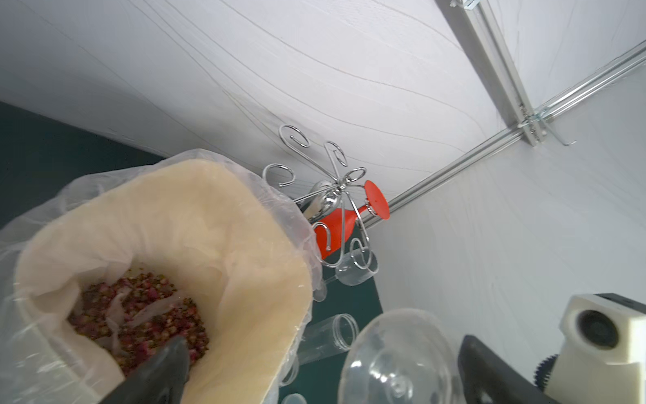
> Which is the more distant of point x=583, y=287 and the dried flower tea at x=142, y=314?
point x=583, y=287
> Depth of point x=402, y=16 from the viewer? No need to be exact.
0.44 meters
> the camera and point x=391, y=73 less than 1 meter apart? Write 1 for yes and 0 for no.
1
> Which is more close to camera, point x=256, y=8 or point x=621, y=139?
point x=256, y=8
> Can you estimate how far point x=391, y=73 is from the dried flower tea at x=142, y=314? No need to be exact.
0.56 meters
